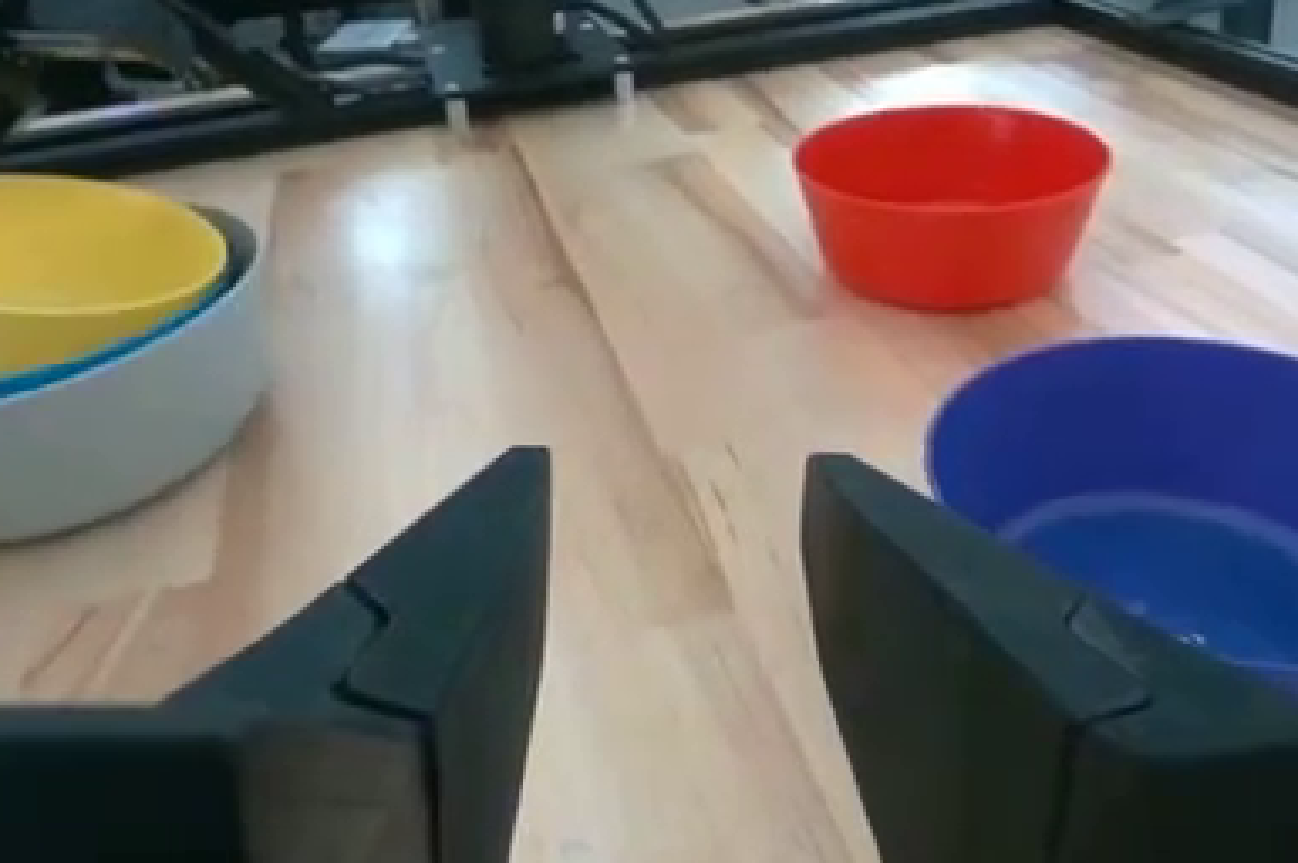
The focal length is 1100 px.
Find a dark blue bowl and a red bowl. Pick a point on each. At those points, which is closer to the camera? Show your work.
Dark blue bowl: pixel (1222, 480), depth ≈ 30.0 cm
Red bowl: pixel (908, 166), depth ≈ 50.1 cm
Compare the depths: 30.0 < 50.1
Closer: dark blue bowl
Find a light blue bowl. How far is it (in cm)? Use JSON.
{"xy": [8, 382], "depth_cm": 33.5}
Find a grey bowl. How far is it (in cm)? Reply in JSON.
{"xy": [1, 470], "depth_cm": 31.6}
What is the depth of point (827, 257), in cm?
46.0
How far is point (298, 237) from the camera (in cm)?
56.8
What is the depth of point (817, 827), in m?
0.234
